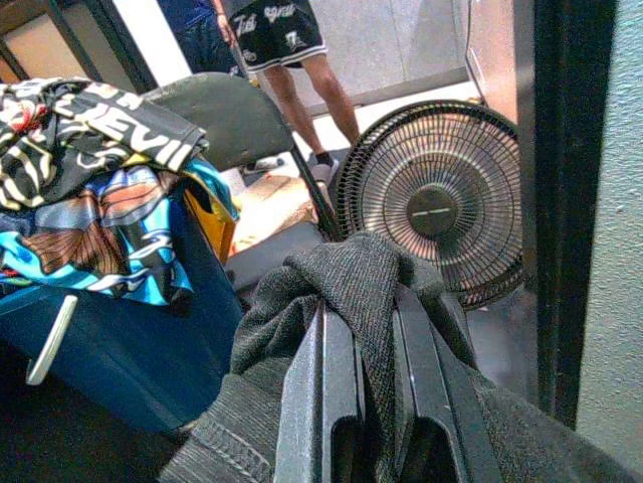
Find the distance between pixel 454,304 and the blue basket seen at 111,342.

Roughly 426 millimetres.

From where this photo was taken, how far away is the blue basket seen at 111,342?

Roughly 433 millimetres.

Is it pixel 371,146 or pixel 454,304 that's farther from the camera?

Pixel 371,146.

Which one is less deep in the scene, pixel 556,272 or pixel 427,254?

Pixel 556,272.

